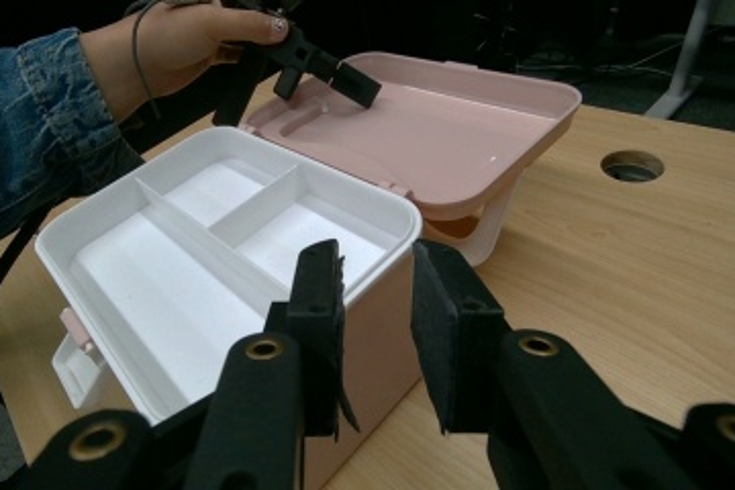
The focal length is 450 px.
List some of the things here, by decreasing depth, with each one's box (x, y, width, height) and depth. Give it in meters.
1. pink storage box: [243, 53, 339, 212], 0.334 m
2. white divided tray: [37, 129, 384, 294], 0.284 m

